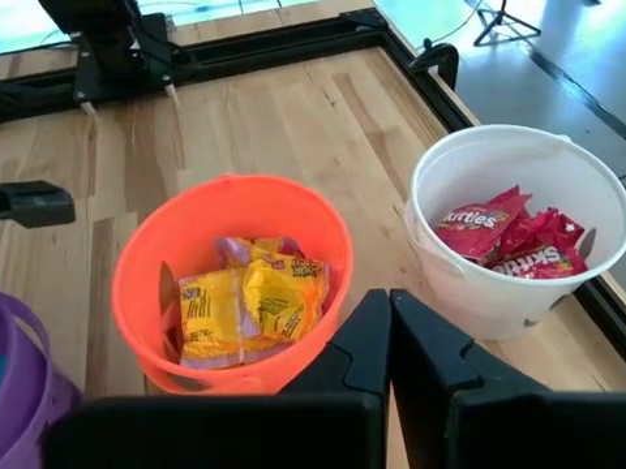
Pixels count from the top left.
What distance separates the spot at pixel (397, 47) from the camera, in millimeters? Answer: 601 mm
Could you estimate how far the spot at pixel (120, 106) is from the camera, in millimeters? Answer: 583 mm
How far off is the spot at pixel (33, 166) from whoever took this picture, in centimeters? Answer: 52.1 cm
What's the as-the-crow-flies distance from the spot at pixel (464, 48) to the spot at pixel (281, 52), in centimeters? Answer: 197.5 cm
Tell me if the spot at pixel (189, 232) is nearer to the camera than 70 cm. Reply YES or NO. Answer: YES
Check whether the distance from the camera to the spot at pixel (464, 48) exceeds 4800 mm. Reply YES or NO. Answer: NO
